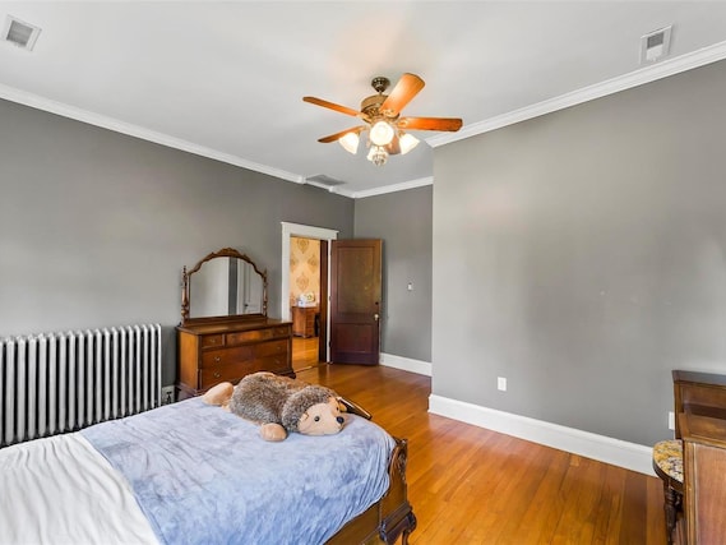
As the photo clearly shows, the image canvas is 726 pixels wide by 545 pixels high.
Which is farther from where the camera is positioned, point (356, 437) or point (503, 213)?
point (503, 213)

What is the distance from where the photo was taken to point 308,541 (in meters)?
1.29

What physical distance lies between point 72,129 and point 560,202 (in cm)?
429

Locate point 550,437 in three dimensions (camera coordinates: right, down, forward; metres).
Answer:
(1.56, 1.37, 2.79)

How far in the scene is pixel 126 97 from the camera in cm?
278

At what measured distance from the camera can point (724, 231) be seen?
2163mm

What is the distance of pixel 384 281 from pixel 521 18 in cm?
397

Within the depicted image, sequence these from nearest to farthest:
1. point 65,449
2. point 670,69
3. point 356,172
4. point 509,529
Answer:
1. point 65,449
2. point 509,529
3. point 670,69
4. point 356,172

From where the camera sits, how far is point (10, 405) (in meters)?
2.55

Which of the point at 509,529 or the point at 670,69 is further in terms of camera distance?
the point at 670,69

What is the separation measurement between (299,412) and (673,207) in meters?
2.80

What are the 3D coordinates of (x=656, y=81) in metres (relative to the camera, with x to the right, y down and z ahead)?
(2.10, -1.37, 2.39)

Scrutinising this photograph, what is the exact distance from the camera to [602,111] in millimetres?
2605

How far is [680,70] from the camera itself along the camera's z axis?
2296 mm

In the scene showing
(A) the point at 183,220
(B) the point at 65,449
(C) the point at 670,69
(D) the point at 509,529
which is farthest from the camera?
(A) the point at 183,220

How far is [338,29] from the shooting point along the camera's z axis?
1.97 metres

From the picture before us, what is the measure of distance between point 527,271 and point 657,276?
86 centimetres

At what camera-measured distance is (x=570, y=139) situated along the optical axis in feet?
9.02

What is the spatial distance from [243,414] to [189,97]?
2.51 m

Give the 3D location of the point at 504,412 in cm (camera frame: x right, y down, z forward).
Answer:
(129, 127, 305)

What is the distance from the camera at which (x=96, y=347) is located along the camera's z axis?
2960 mm

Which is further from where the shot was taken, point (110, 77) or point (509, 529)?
point (110, 77)

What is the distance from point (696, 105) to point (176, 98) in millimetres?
3829
